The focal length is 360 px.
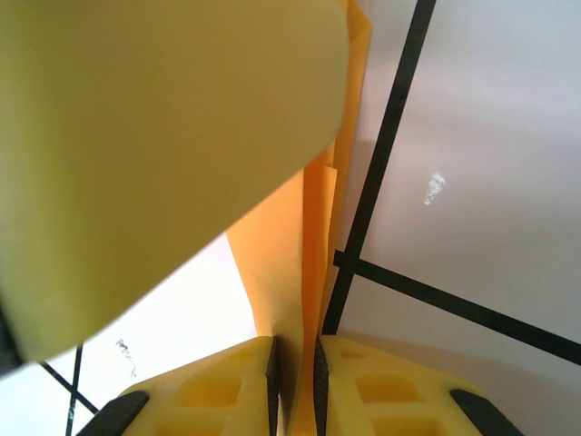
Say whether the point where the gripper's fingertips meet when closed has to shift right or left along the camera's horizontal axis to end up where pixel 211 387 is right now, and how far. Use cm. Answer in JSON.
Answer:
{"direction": "left", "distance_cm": 1.8}

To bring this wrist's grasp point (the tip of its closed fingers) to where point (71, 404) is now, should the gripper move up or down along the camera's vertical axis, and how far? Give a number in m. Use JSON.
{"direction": "down", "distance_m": 0.046}

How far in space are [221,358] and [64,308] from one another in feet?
0.19

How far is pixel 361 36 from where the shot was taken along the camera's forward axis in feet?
0.27

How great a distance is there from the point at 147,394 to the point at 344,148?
2.60 inches

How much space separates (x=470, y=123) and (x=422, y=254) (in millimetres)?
29

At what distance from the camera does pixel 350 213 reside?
0.09m

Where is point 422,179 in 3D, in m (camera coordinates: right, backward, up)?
(0.029, -0.079, 0.009)

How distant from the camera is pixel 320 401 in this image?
0.267ft

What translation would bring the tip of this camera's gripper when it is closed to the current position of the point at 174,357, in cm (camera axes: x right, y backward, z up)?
(-4.1, -2.8, -1.2)

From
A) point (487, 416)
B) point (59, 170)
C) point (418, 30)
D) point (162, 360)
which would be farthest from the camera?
point (162, 360)

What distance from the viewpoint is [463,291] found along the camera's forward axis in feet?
0.25

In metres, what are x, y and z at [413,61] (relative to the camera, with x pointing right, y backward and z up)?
(0.027, -0.077, 0.035)

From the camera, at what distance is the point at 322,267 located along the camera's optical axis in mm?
87

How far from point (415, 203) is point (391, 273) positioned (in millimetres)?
17

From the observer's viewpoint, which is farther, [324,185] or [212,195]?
[324,185]

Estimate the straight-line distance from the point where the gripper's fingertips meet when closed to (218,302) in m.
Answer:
0.03

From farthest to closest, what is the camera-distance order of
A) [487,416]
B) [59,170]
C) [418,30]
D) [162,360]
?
[162,360] → [418,30] → [487,416] → [59,170]

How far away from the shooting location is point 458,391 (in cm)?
6.2

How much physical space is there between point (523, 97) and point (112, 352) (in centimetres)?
15.3

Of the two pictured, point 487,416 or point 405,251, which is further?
point 405,251

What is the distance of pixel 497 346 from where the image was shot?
74mm

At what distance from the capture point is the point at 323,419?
0.08 m

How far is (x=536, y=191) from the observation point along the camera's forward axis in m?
0.07

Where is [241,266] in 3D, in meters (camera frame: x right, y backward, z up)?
(-0.013, -0.097, -0.012)

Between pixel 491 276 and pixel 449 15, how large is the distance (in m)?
0.06

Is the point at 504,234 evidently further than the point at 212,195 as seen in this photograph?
Yes
